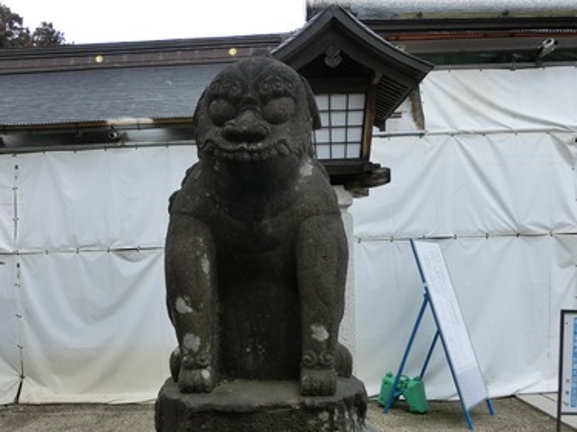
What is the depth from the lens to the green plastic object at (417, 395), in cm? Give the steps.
Edge pixels: (411, 377), (418, 414)
Real span parallel to the image plane ≈ 35.0 cm
Span in pixels = √((418 - 411)² + (414 - 377)²) = 38 px
Focal length ≈ 470 px
Depth = focal length × real span / span in pixels = 470 × 35.0 / 38 = 432.9 cm
